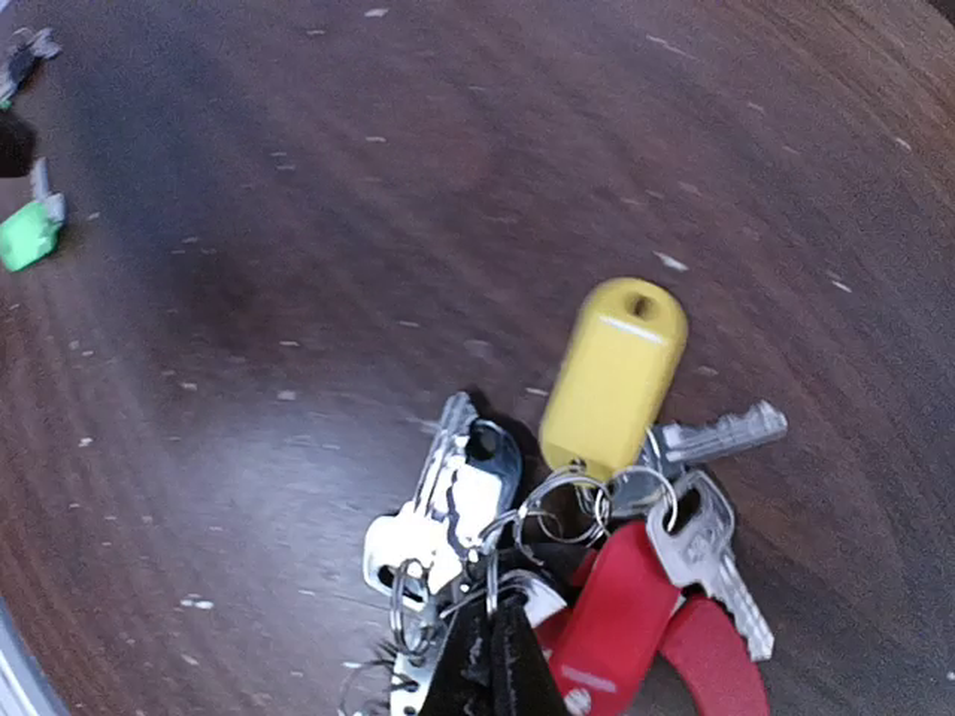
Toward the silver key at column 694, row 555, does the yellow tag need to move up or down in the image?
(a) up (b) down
(b) down
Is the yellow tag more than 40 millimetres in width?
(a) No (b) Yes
(a) No
